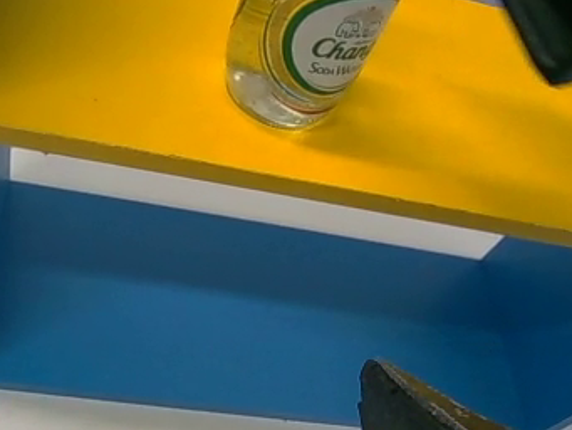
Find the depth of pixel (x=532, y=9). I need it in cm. 18.4 cm.
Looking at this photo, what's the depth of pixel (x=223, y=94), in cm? 33.9 cm.
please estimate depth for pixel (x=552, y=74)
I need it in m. 0.177 m.
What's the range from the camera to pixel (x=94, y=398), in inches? 19.3 in.
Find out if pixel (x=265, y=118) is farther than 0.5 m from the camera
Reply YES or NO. NO.
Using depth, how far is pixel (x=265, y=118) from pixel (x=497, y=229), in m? 0.136 m.
